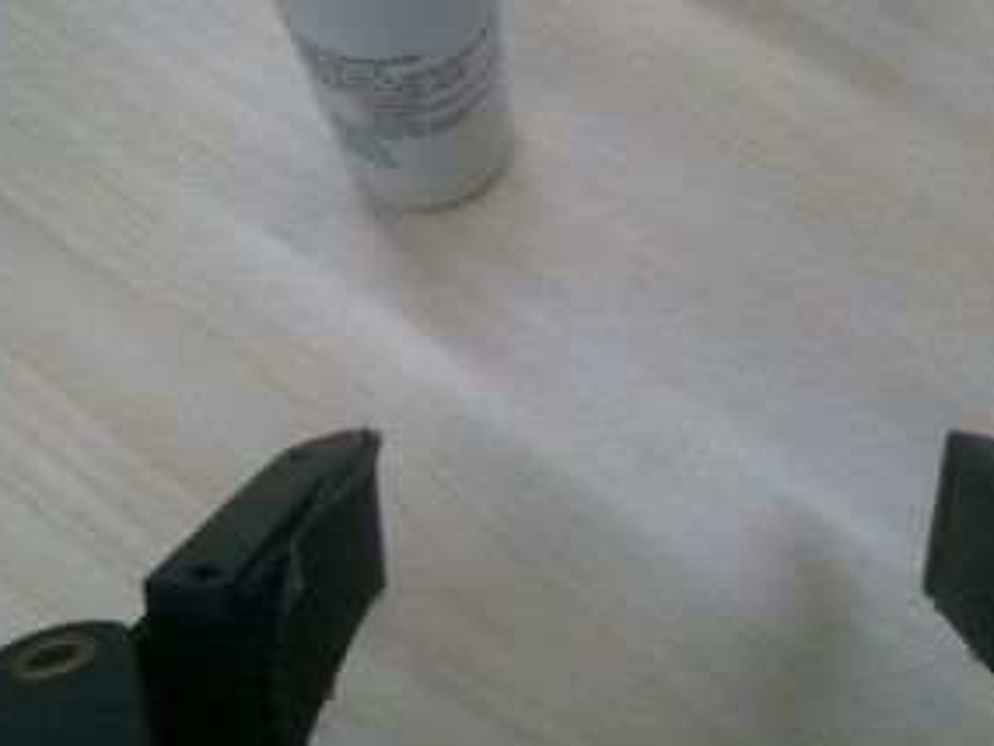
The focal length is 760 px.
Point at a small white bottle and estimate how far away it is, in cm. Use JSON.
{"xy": [400, 57], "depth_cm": 9.8}
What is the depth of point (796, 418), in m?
0.127
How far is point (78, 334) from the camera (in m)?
0.127
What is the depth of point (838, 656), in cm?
11.6
